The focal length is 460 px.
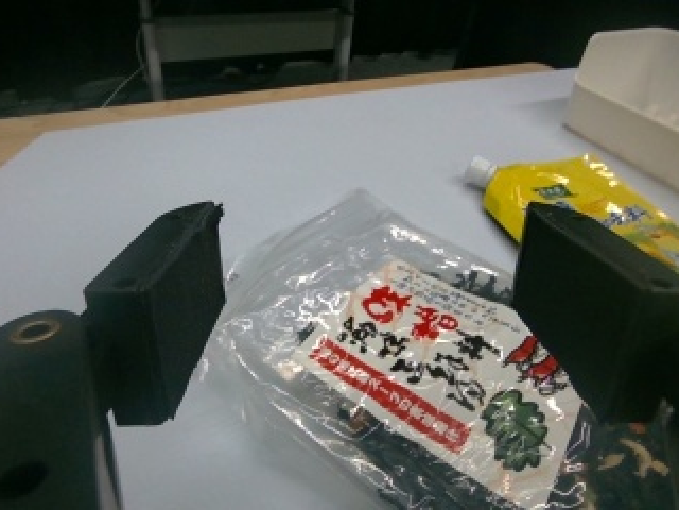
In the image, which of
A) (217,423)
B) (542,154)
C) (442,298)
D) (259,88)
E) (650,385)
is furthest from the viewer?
(259,88)

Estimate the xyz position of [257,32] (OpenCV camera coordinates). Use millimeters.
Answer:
(-307, -834, 1727)

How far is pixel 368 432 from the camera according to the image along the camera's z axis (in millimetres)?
198

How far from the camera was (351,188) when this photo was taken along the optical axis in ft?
1.21

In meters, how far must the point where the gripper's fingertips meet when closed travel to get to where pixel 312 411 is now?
0.13

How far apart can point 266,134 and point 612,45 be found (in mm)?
378

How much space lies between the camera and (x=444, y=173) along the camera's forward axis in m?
0.40

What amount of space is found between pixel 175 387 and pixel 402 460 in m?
0.13

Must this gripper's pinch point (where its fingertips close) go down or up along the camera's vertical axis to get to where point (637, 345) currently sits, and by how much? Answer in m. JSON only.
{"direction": "down", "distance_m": 0.019}

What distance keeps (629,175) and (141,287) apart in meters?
0.49

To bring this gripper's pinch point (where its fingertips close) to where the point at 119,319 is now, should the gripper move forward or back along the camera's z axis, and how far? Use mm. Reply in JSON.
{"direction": "back", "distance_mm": 35}

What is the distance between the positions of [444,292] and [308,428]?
109mm

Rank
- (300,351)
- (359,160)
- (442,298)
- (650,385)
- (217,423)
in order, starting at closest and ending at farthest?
1. (650,385)
2. (217,423)
3. (300,351)
4. (442,298)
5. (359,160)

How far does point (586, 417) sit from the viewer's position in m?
0.20

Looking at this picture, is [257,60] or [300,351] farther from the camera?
[257,60]

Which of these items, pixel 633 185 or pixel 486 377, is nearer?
pixel 486 377

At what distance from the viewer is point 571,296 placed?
90mm

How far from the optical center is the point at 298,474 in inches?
7.62

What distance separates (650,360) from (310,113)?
426mm

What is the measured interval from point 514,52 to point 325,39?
817mm

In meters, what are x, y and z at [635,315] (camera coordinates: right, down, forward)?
(0.048, 0.010, 0.074)

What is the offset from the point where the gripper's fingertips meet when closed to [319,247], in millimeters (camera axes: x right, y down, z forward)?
(-18, 0, 196)

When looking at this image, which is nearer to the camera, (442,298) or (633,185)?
(442,298)

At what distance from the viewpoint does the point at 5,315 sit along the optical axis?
239 millimetres

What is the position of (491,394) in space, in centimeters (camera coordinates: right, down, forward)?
(6.8, 6.2, 20.5)

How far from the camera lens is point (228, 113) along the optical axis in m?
0.44

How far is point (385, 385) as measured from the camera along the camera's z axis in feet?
0.69
